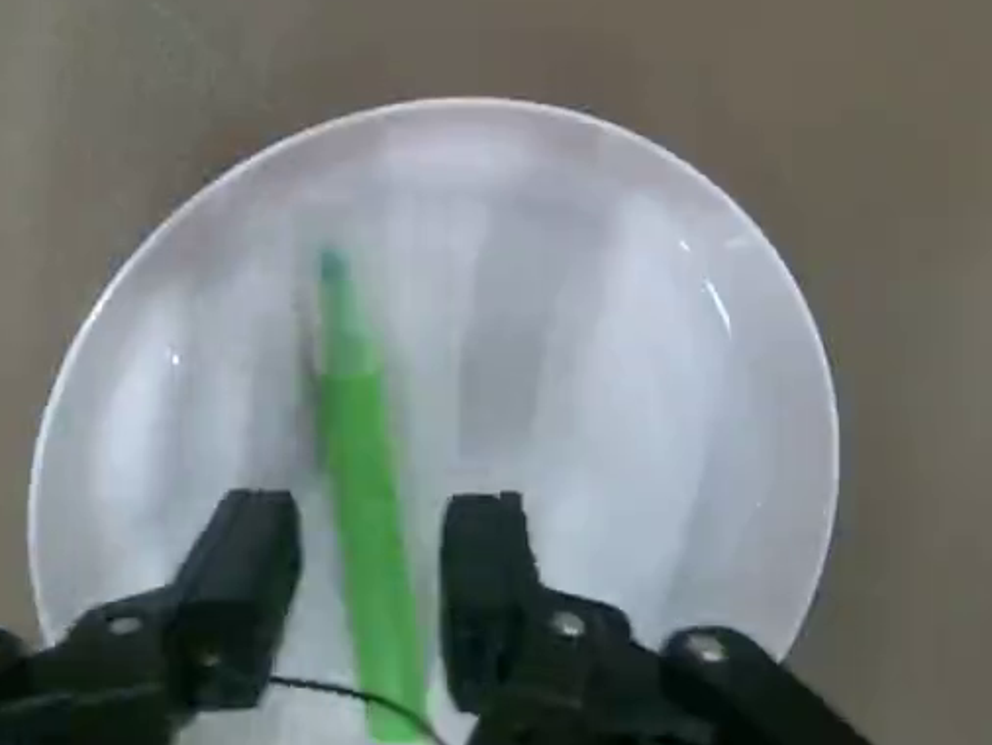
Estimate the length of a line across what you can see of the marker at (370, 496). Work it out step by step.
Actual span: about 1.5 cm
Edges: (334, 502), (398, 493)
Span in the image = sqrt((398 - 334)^2 + (502 - 493)^2) = 65 px
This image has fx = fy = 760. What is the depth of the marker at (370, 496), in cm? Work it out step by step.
Depth = focal length * actual span / span in the image = 760 * 1.5 / 65 = 17.5 cm
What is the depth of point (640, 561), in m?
0.19
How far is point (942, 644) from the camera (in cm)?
21.7
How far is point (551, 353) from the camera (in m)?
0.18
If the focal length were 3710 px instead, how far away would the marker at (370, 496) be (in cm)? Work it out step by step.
Depth = focal length * actual span / span in the image = 3710 * 1.5 / 65 = 85.6 cm
